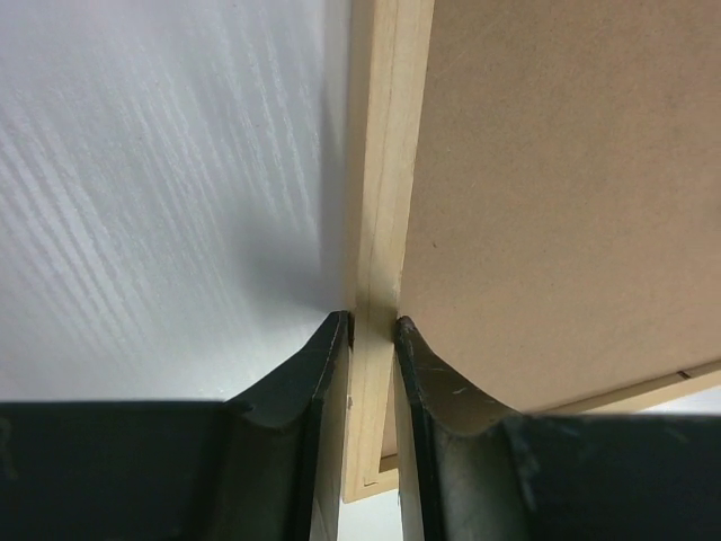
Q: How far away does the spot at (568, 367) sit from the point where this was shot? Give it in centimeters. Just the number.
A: 21.7
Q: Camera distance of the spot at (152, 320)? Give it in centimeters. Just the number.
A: 13.1
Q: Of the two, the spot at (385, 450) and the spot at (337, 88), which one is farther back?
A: spot at (385, 450)
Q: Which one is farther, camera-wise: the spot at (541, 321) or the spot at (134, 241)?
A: spot at (541, 321)
